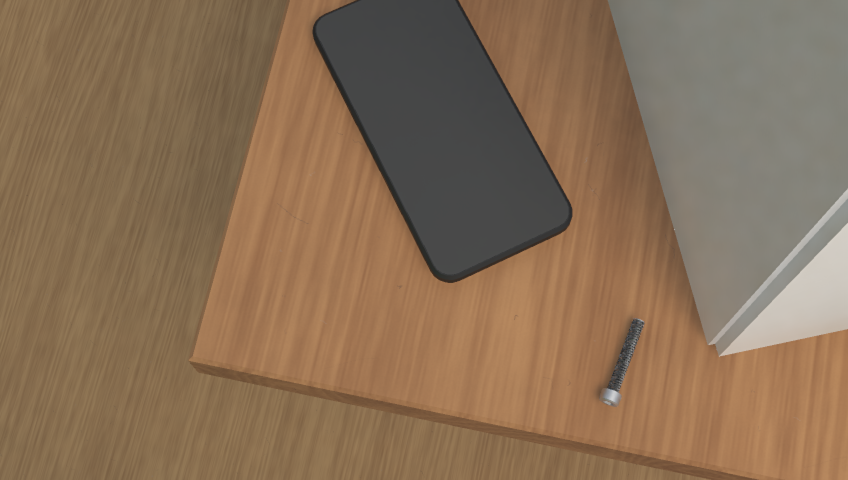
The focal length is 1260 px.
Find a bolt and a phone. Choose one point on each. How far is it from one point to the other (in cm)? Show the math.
Bolt: pixel (622, 365), depth ~ 56.5 cm
Phone: pixel (442, 132), depth ~ 60.0 cm
Offset across the image ~ 13.5 cm
Depth offset = 60.0 - 56.5 = 3.5 cm
Distance = sqrt(offset across the image**2 + depth offset**2) = sqrt(13.5**2 + 3.5**2) = 13.9 cm
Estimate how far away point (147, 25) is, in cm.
140.1
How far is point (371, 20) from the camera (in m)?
0.62
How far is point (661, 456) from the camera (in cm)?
56.0
